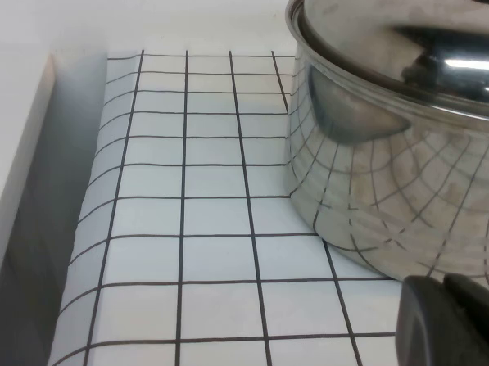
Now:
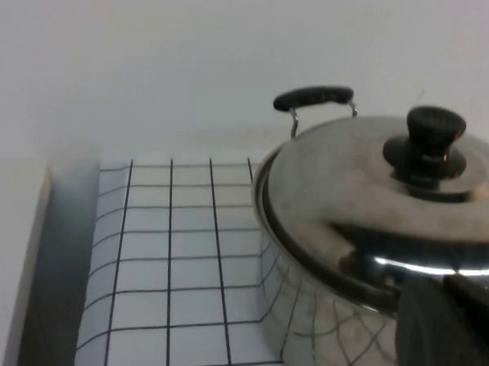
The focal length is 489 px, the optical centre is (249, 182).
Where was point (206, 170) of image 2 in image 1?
[225, 60]
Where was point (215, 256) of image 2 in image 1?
[235, 137]
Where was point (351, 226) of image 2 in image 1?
[417, 26]
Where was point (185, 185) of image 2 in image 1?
[202, 73]
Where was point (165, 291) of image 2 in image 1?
[180, 166]
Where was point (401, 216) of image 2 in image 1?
[482, 13]
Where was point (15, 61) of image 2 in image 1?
out of view
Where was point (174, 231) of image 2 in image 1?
[189, 113]
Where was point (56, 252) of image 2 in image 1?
[62, 159]
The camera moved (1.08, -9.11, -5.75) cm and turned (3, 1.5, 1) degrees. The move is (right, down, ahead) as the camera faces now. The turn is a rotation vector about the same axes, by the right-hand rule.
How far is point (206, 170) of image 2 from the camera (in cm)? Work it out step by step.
Same point in image 1: (225, 60)
Lens distortion: small
Without the rotation = (225, 60) rotated by (-3, -1.5, -1) degrees = (211, 87)
Shift in y = 87 - 170 = -83 px
Pixels from centre = 87 - 182 = -95 px
Depth = (focal length * move down - pixels from centre * move ahead) / shift = (489 * (-9.11) - (-95) * (-5.75)) / (-83) = (-4454.79 - 546.25) / (-83) = -5001.04 / (-83) = 60.3 cm
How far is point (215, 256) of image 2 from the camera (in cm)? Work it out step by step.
Same point in image 1: (235, 137)
Lens distortion: small
Without the rotation = (235, 137) rotated by (-3, -1.5, -1) degrees = (222, 163)
Shift in y = 163 - 256 = -93 px
Pixels from centre = 163 - 182 = -19 px
Depth = (focal length * move down - pixels from centre * move ahead) / shift = (489 * (-9.11) - (-19) * (-5.75)) / (-93) = (-4454.79 - 109.25) / (-93) = -4564.04 / (-93) = 49.1 cm
